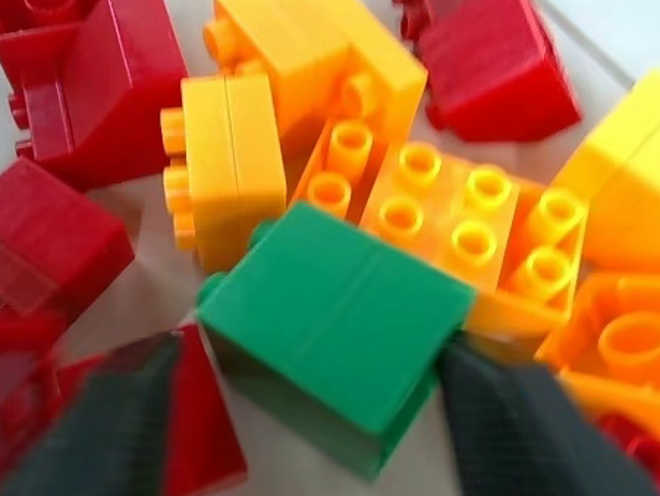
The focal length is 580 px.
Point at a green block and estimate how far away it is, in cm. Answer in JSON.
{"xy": [339, 330], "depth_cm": 9.2}
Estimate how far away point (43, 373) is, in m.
0.099
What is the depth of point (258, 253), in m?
0.099
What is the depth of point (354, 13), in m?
0.127
